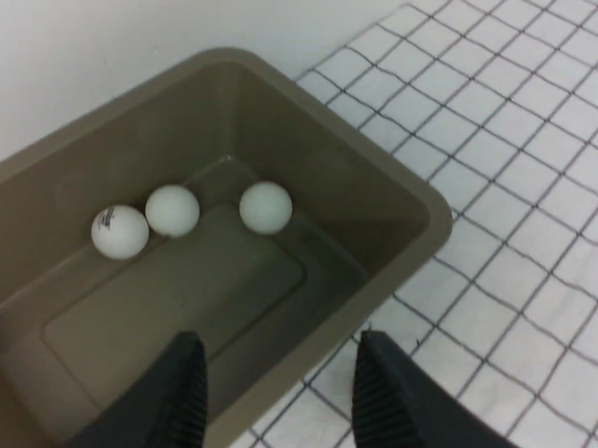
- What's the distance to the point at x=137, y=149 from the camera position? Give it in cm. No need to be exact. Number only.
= 40
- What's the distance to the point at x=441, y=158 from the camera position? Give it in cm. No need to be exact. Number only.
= 50
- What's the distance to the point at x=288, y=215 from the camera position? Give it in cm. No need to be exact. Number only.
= 42
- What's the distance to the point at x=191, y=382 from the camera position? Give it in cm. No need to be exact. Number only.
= 9
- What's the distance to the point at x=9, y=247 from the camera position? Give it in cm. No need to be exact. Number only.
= 37
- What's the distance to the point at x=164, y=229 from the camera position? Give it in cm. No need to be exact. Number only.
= 41
